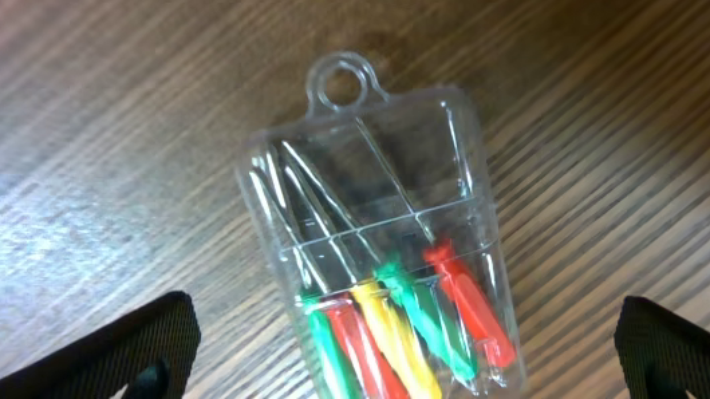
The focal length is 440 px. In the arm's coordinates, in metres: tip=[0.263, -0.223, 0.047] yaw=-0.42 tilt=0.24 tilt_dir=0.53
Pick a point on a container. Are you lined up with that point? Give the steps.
Container: pixel (366, 182)
Where the gripper would land: (385, 219)
Offset right in the image ≈ -0.007 m
Offset up in the image ≈ 0.013 m
Image right, in the arm's axes = (cos(yaw), sin(yaw)) = (cos(-0.42), sin(-0.42)) = (0.913, -0.408)
Image up, in the arm's axes = (-sin(yaw), cos(yaw)) = (0.408, 0.913)
Move = offset right × image right + offset up × image up = -0.007 × (0.913, -0.408) + 0.013 × (0.408, 0.913) = (-0.001, 0.015) m
Target = tip + move = (0.263, -0.223) + (-0.001, 0.015) = (0.262, -0.208) m
Length of the move = √((-0.001)² + 0.015²) = 0.015 m
Lined up (within 0.02 m)? 0.015 < 0.02, so yes
